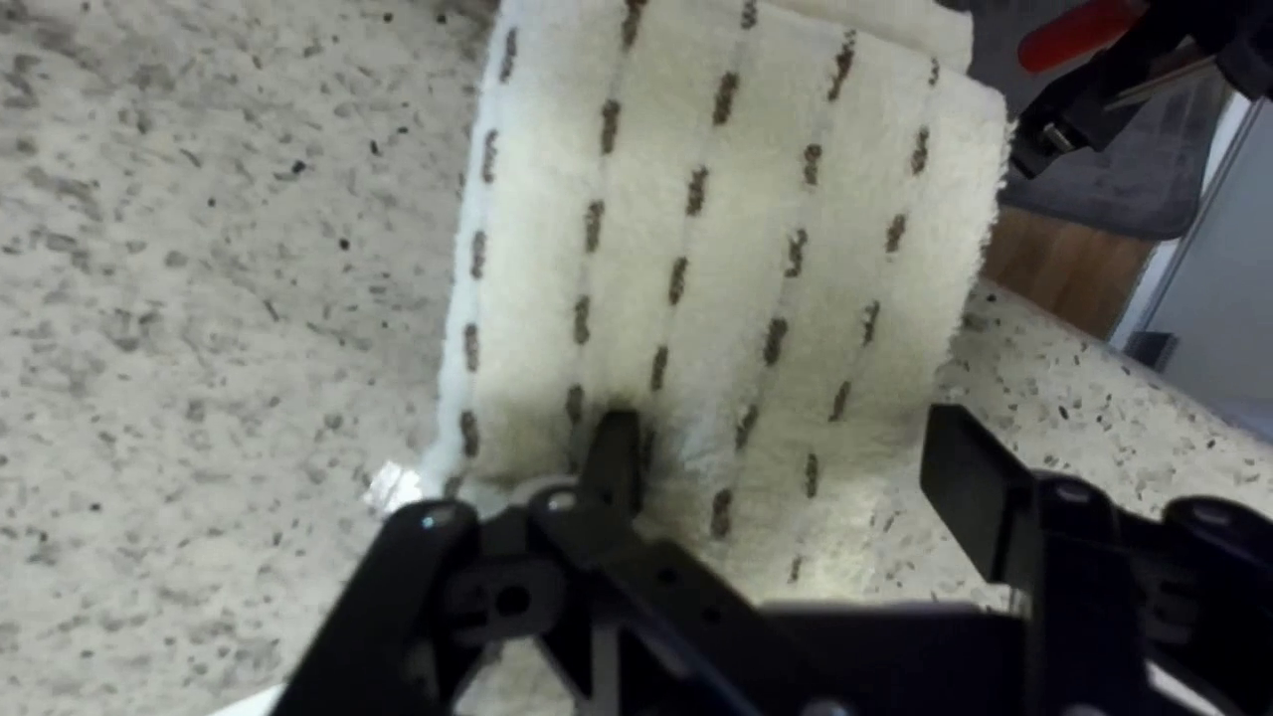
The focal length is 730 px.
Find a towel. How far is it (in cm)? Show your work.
Pixel: (740, 150)
Opposite edges: (458, 227), (956, 324)
Apparent size = sqrt((956 - 458)^2 + (324 - 227)^2) = 507 px
True size ≈ 10.7 cm
Distance = focal length * true size / apparent size = 730 * 10.7 / 507 = 15.4 cm
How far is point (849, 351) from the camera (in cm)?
15.7
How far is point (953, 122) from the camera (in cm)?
14.9
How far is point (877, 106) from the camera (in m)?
0.145
